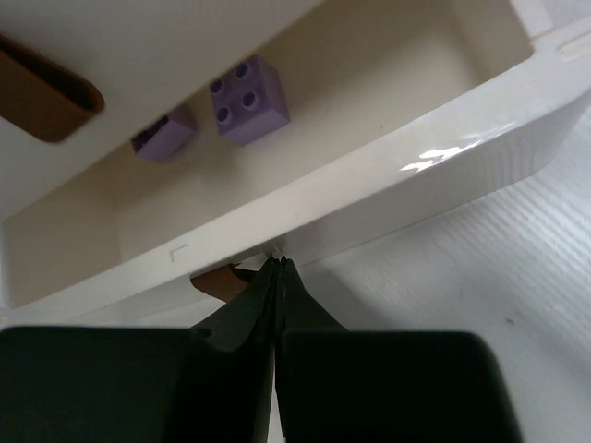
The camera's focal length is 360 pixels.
Q1. Estimate the camera's range to the brown knob at (x=220, y=281). (Unit: cm) Reply in plain English.
A1. Depth: 13.2 cm.

Q2. Estimate the camera's range to the white drawer at (x=388, y=175). (Unit: cm) Reply in plain English.
A2. Depth: 9.6 cm.

Q3. Estimate the camera's range to point (x=282, y=319). (Unit: cm) Reply in plain English.
A3. Depth: 8.5 cm.

Q4. Estimate the camera's range to point (x=198, y=245). (Unit: cm) Reply in plain English.
A4. Depth: 12.0 cm.

Q5. Estimate the camera's range to point (x=78, y=134). (Unit: cm) Reply in plain English.
A5. Depth: 12.8 cm.

Q6. Estimate the camera's range to point (x=306, y=64). (Unit: cm) Reply in plain English.
A6. Depth: 18.6 cm.

Q7. What's the range from the camera to point (x=394, y=20) (cm)? Reply in plain English.
A7. Its depth is about 16.5 cm.

